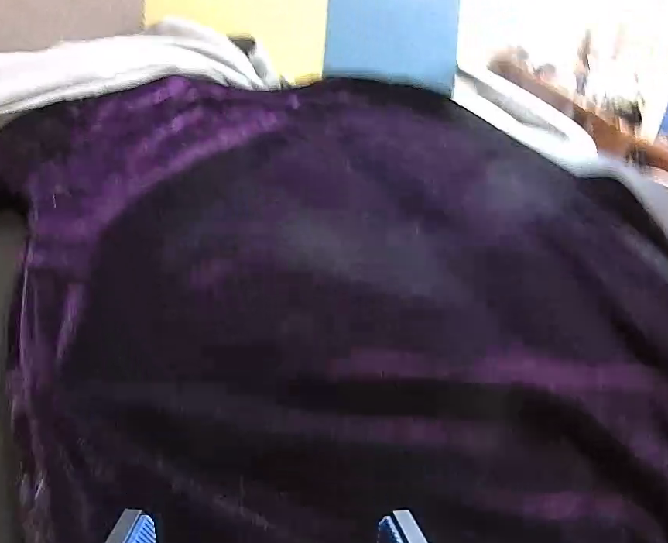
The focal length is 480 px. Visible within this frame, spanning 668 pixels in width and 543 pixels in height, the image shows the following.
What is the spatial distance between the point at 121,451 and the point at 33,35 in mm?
972

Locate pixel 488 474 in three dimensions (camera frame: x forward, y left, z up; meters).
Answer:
(0.155, -0.058, -0.070)

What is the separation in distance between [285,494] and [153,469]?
1.79 inches

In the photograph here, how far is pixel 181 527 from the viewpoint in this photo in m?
0.125

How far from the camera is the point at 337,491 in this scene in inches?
5.69

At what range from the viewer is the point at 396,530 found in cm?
10.0

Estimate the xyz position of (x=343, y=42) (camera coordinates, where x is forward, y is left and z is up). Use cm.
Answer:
(100.3, -3.7, 52.9)

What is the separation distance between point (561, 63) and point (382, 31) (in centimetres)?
75.2

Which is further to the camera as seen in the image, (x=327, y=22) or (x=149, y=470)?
(x=327, y=22)

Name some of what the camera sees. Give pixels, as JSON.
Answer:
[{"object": "purple velvet garment", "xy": [353, 330]}, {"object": "grey garment", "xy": [90, 74]}]

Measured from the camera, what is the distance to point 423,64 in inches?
43.51

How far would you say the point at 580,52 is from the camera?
5.180ft

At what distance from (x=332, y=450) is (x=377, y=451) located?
0.016 metres

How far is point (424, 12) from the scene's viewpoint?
1.049 metres

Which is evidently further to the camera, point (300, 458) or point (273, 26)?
point (273, 26)

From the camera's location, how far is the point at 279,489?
143 mm

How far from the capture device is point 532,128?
3.223ft
